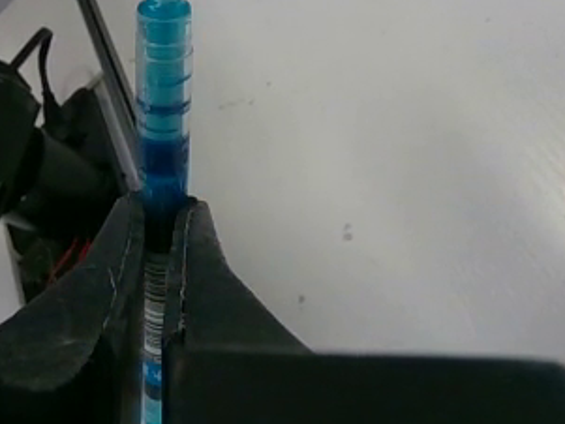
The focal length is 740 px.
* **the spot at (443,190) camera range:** 352 millimetres
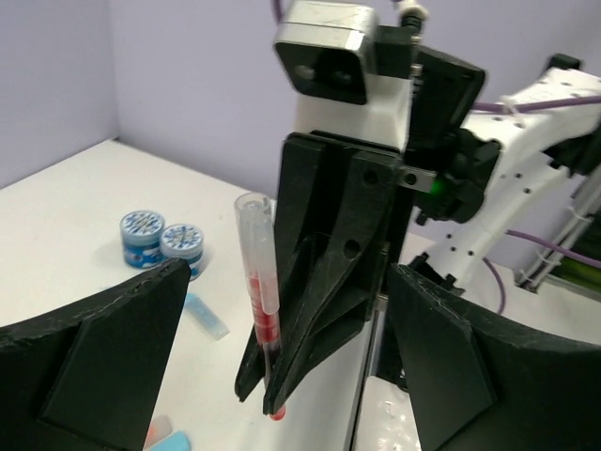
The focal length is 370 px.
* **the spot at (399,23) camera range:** 162 millimetres
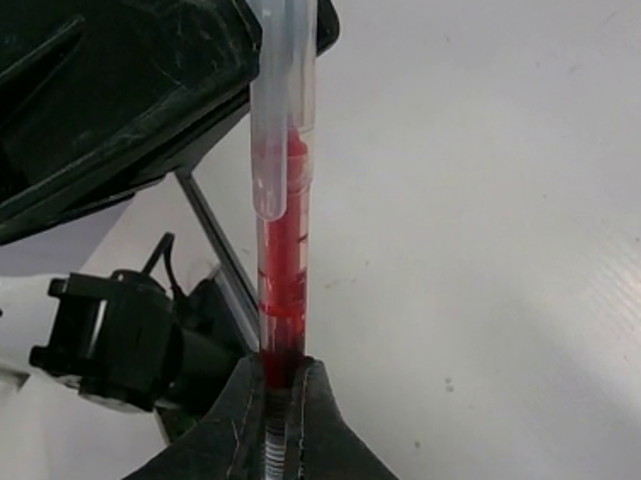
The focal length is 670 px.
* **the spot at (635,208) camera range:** 362 millimetres
